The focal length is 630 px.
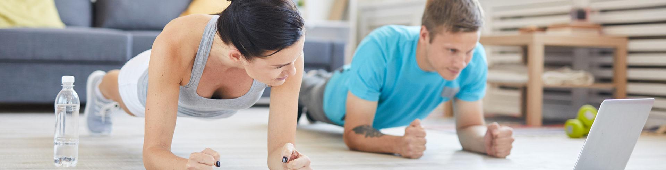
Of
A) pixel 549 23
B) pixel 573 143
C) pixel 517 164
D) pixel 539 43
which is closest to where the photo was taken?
pixel 517 164

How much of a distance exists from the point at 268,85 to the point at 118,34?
6.94ft

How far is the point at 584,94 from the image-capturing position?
354 cm

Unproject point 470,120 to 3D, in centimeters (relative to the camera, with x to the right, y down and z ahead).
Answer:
(43, 11, 197)

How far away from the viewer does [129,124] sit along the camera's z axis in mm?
2688

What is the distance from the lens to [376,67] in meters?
1.88

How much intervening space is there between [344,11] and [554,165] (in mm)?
3727

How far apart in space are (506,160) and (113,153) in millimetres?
1113

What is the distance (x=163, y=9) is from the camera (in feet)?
13.5

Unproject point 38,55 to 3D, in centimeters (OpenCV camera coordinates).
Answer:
(-146, -15, 311)

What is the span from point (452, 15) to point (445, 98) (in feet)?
1.32

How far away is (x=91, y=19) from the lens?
4.07 m

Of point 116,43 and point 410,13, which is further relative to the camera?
point 410,13

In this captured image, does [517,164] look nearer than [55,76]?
Yes

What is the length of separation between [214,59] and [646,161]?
1.31 metres

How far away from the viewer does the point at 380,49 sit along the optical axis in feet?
6.28

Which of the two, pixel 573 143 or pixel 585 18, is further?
pixel 585 18

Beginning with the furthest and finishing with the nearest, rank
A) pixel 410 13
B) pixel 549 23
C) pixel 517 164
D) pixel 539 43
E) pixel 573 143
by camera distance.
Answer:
pixel 410 13
pixel 549 23
pixel 539 43
pixel 573 143
pixel 517 164

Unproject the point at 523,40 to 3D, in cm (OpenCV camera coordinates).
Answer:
(94, -22, 309)

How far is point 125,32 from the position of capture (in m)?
3.53

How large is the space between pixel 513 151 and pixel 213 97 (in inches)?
39.3

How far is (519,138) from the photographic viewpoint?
2.47 metres

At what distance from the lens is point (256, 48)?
119 centimetres
